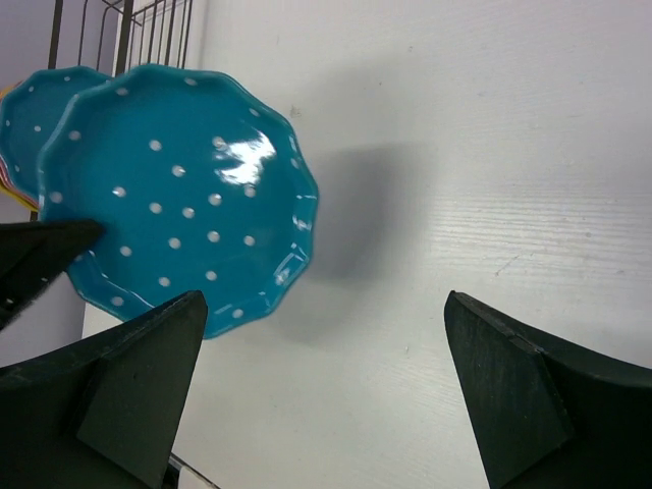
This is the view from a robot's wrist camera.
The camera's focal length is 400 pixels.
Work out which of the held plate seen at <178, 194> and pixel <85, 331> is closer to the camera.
It looks like the held plate seen at <178, 194> is nearer.
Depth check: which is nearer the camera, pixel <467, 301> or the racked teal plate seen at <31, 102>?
The closer one is pixel <467, 301>.
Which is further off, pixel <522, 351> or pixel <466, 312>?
It would be pixel <466, 312>.
